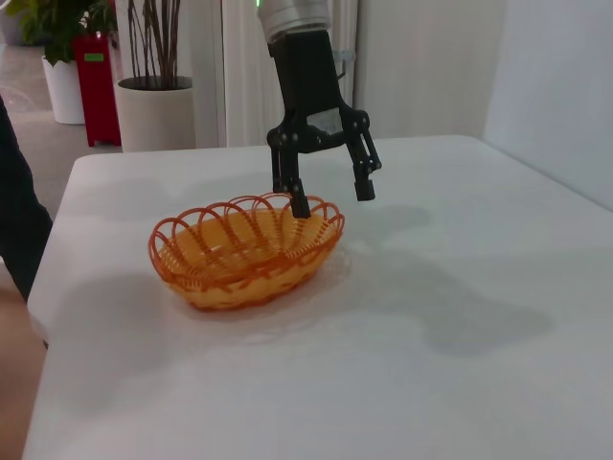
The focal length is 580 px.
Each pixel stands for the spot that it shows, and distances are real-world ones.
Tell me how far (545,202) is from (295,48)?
38.1 centimetres

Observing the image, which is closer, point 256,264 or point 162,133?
point 256,264

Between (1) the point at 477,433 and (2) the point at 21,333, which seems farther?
(2) the point at 21,333

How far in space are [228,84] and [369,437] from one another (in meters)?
1.737

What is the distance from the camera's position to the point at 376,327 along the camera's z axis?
1.436 ft

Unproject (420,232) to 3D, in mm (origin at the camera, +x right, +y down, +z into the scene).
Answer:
(111, 1, 593)

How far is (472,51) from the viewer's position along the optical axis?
1.131 metres

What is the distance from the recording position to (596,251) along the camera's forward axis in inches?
22.18

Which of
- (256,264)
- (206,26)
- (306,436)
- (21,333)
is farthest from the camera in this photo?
(206,26)

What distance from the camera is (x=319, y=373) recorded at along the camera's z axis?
0.388m

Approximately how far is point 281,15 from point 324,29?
0.035 meters

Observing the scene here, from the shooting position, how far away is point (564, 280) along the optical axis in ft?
1.673

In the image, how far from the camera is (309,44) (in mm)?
448

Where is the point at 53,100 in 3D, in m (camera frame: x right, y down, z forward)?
(-1.614, -0.816, 3.650)

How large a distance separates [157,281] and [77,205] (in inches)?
8.07

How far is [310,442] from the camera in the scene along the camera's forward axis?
1.091 ft

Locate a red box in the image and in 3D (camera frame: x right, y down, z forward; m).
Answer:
[97,86], at (-1.176, -0.789, 3.201)

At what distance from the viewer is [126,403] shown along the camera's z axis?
1.177 feet
